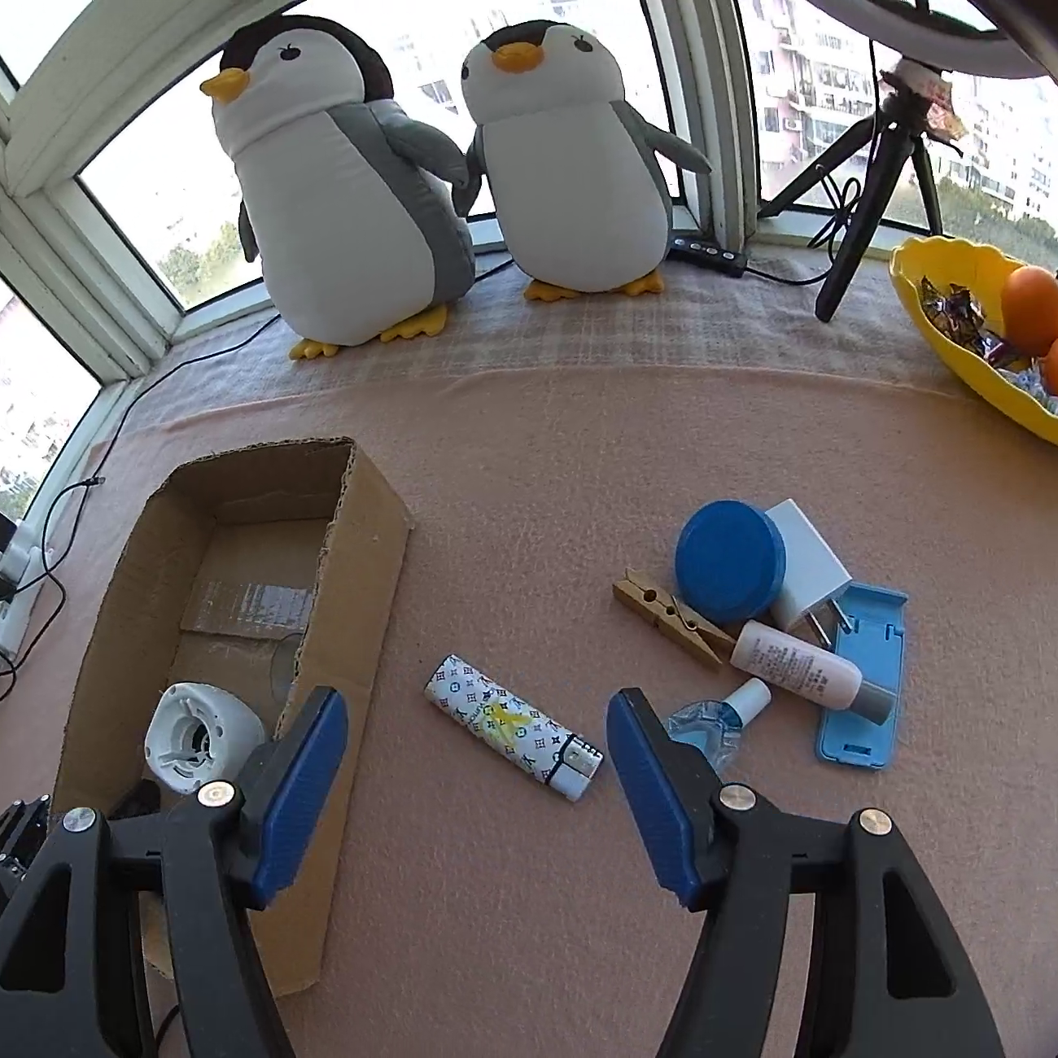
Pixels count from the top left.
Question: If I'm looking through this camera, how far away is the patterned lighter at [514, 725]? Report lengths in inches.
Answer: ~7.6in

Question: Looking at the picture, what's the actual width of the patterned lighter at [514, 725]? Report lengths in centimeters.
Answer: ~2.3cm

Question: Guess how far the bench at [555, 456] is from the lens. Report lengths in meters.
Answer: ~0.262m

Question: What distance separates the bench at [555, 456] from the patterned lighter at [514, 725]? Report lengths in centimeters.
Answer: ~14.2cm

